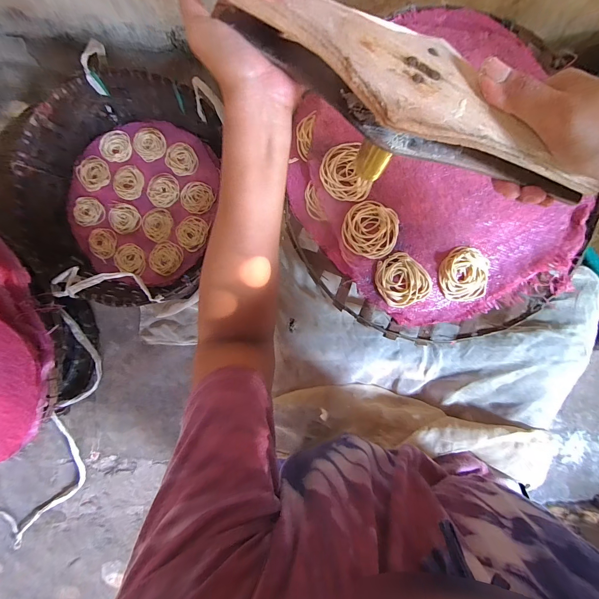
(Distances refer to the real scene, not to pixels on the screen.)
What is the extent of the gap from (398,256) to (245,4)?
0.923 ft

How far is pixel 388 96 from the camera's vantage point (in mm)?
200

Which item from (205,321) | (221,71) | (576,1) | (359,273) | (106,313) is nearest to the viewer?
(221,71)

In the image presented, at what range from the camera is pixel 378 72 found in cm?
19.8

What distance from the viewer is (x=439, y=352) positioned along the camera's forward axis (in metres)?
0.427

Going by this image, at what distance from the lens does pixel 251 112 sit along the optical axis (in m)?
0.242

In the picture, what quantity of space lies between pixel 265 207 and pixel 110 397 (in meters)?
0.636

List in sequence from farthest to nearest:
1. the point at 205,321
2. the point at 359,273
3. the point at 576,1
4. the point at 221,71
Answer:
the point at 576,1 → the point at 359,273 → the point at 205,321 → the point at 221,71

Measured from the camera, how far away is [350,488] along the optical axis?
259 mm

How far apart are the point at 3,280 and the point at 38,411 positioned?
0.242 metres

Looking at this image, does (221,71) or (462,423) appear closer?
(221,71)

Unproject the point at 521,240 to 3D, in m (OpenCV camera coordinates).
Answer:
(0.285, -0.075, 0.378)

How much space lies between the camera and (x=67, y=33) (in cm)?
64.4

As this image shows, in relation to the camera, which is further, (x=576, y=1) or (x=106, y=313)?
(x=106, y=313)

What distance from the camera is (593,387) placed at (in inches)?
25.22

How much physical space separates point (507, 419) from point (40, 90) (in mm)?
1118

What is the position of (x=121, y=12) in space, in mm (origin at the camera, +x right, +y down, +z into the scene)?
(-337, -544, 558)

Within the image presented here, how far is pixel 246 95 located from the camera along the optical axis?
0.775ft

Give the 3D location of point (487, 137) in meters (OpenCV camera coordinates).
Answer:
(0.128, -0.111, 0.201)

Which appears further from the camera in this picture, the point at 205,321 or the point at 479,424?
the point at 479,424

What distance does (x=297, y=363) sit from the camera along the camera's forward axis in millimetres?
417

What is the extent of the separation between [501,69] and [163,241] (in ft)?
2.052

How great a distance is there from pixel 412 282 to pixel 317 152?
0.205m
